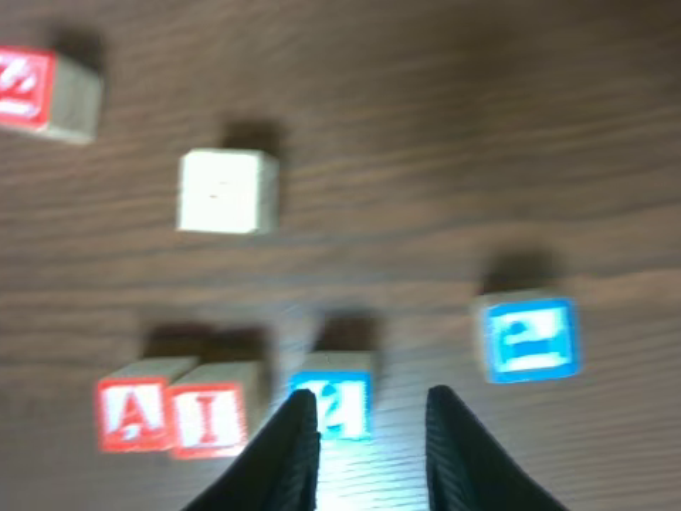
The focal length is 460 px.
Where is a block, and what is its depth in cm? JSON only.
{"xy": [40, 91], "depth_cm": 18.3}
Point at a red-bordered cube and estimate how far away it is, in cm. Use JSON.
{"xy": [217, 406], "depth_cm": 18.3}
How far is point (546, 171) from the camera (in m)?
0.20
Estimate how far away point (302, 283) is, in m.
0.21
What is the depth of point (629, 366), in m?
0.20
